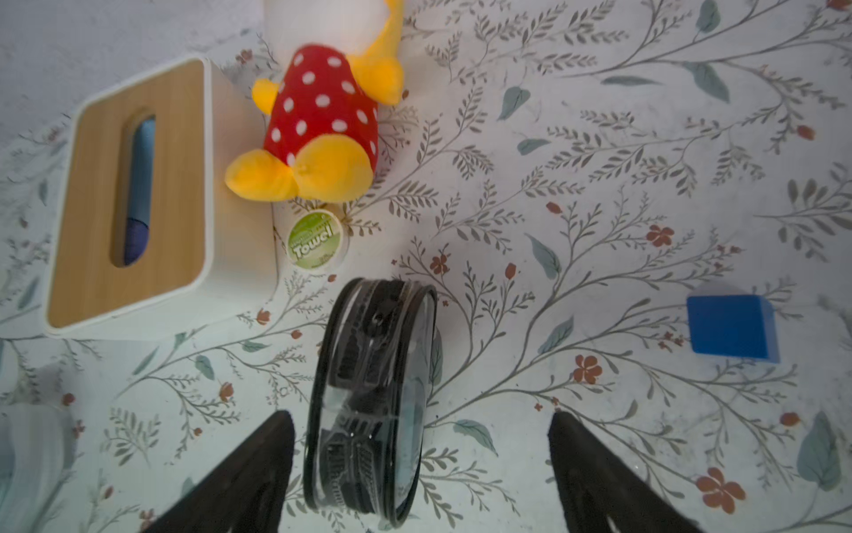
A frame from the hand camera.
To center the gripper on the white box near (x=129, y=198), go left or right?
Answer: left
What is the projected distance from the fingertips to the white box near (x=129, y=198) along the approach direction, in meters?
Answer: approx. 0.141 m
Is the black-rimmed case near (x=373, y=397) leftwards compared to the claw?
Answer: yep
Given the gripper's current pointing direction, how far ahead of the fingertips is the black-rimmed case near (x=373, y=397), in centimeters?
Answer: approx. 1.8 cm
